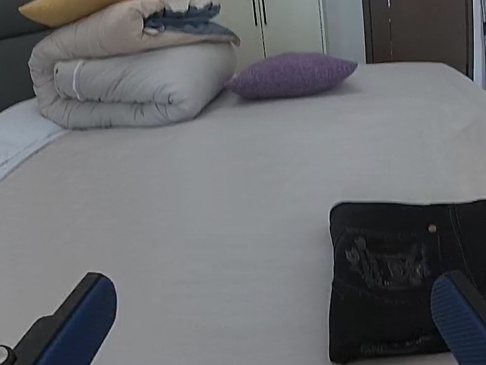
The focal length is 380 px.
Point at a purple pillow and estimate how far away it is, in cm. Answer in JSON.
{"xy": [287, 74], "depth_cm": 117.3}
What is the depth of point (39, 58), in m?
1.146
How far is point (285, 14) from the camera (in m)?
2.313
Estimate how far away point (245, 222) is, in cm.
54.9
